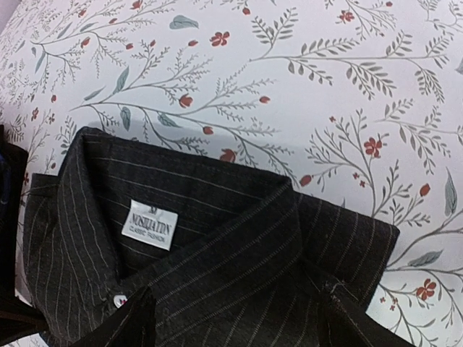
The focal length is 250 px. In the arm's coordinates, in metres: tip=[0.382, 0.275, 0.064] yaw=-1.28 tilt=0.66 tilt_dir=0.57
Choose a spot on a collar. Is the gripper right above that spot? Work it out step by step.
Collar: at (239, 238)
Spot straight below the gripper: (242, 288)
Offset right in the picture ≈ 0.000 m
Offset up in the picture ≈ 0.025 m
Picture right, in the arm's axes = (cos(yaw), sin(yaw)) = (cos(-1.28), sin(-1.28)) = (0.287, -0.958)
Picture up, in the arm's axes = (-sin(yaw), cos(yaw)) = (0.958, 0.287)
Move = offset right · picture right + offset up · picture up = 0.000 · (0.287, -0.958) + 0.025 · (0.958, 0.287) = (0.024, 0.007) m
Goal = tip + move = (0.382, 0.275) + (0.024, 0.007) = (0.406, 0.282) m
Length of the move = √(0.024² + 0.007²) = 0.025 m
Lined up (within 0.02 m)? 0.025 ≥ 0.02, so no
